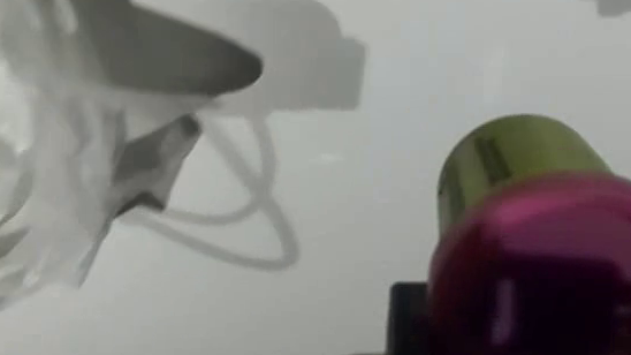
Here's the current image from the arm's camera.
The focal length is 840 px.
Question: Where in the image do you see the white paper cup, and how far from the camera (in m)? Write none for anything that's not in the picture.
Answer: none

